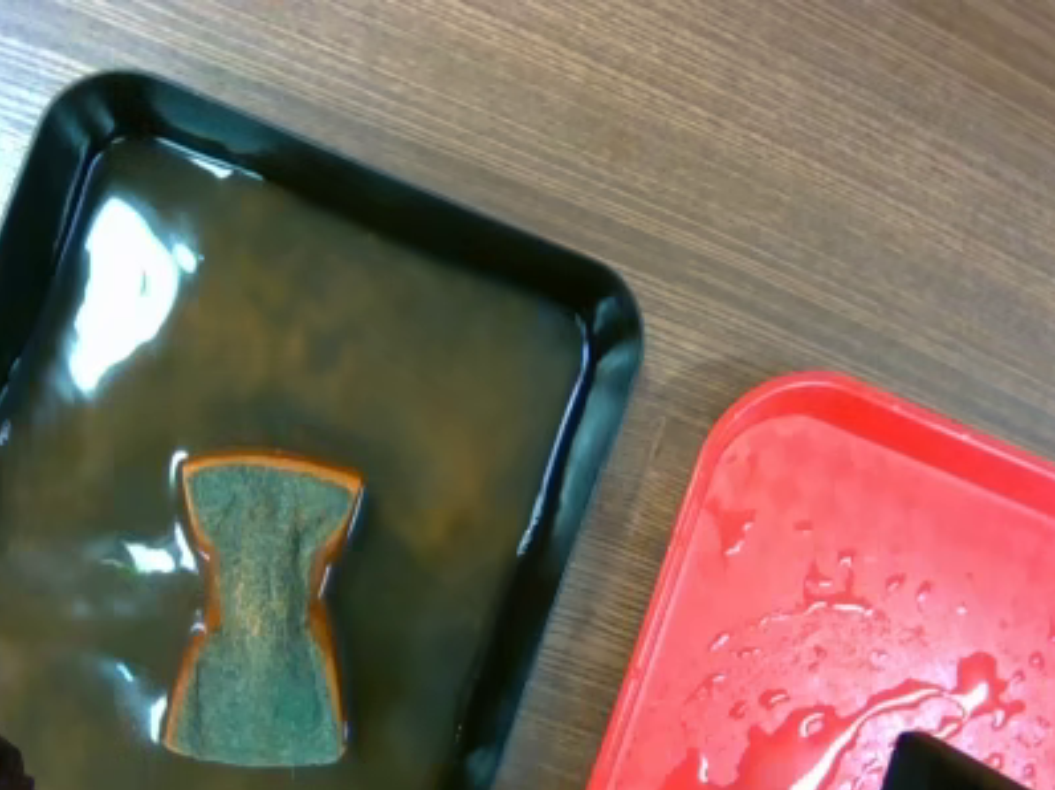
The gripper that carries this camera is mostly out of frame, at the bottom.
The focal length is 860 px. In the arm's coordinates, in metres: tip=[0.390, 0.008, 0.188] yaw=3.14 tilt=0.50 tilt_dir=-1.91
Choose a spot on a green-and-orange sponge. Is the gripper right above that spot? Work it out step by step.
Green-and-orange sponge: at (263, 611)
Where the gripper would land: (345, 589)
Gap right in the picture ≈ -0.026 m
Gap up in the picture ≈ -0.003 m
Picture right, in the arm's axes = (cos(yaw), sin(yaw)) = (cos(3.14), sin(3.14)) = (-1.000, 0.002)
Picture up, in the arm's axes = (-sin(yaw), cos(yaw)) = (-0.002, -1.000)
Move = gap right × picture right + gap up × picture up = -0.026 × (-1.000, 0.002) + (-0.003) × (-0.002, -1.000) = (0.026, 0.003) m
Goal = tip + move = (0.390, 0.008) + (0.026, 0.003) = (0.416, 0.011) m
Distance to move = √(0.026² + 0.003²) = 0.026 m
Lined up (within 0.02 m)? 0.026 ≥ 0.02, so no
